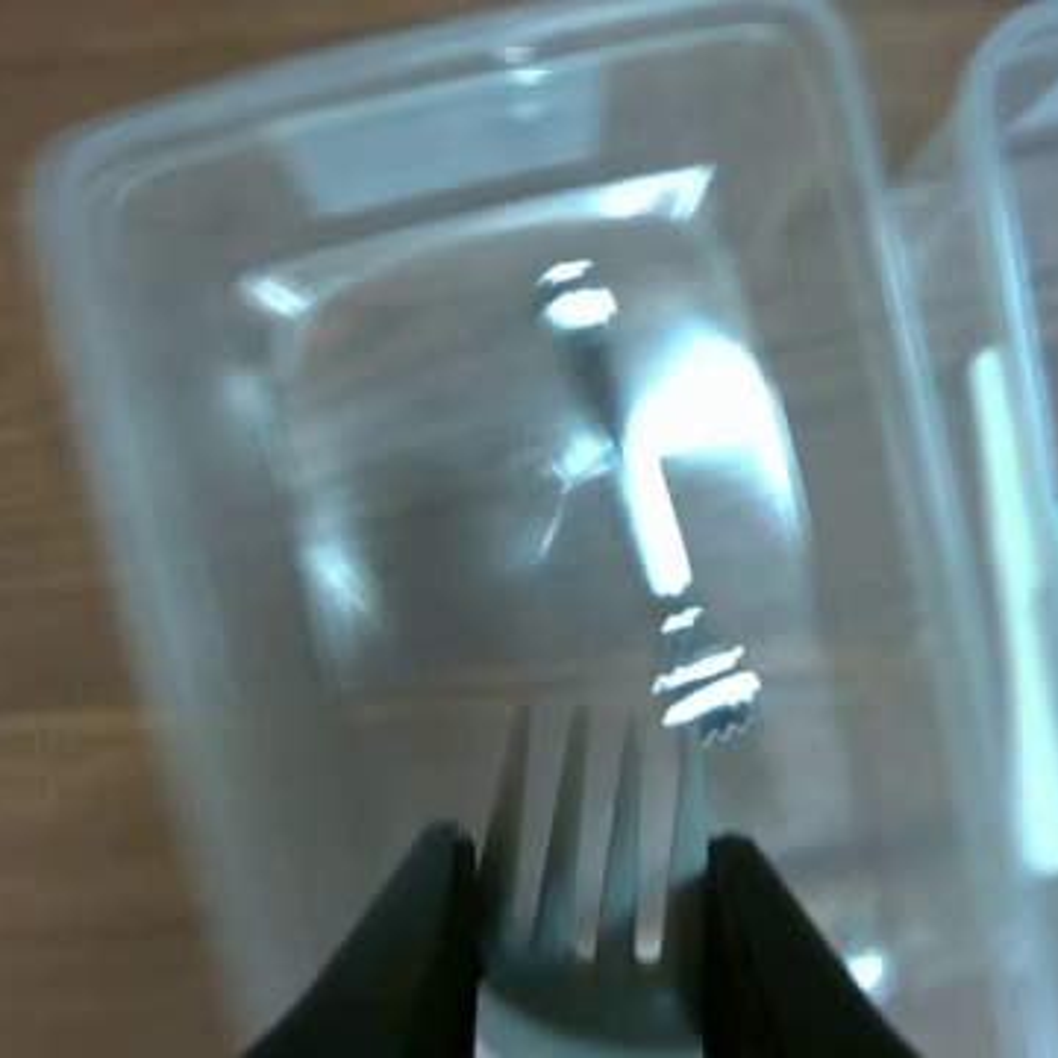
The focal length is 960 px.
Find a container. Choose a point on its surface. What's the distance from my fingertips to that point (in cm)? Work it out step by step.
Where the fingertips would meet: pixel (593, 869), depth ~ 9.5 cm
Container: pixel (401, 571), depth ~ 31.6 cm
Forward = object depth - fingertip depth = 31.6 - 9.5 = 22.1 cm
Right of the fingertips ~ -6.6 cm
Down from the fingertips ~ -2.0 cm
Straight-line distance = sqrt(forward**2 + right**2 + down**2) = sqrt(22.1**2 + (-6.6)**2 + (-2.0)**2) = 23.2 cm
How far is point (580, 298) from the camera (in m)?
0.312
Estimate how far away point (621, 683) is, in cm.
32.1
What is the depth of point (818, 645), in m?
0.323
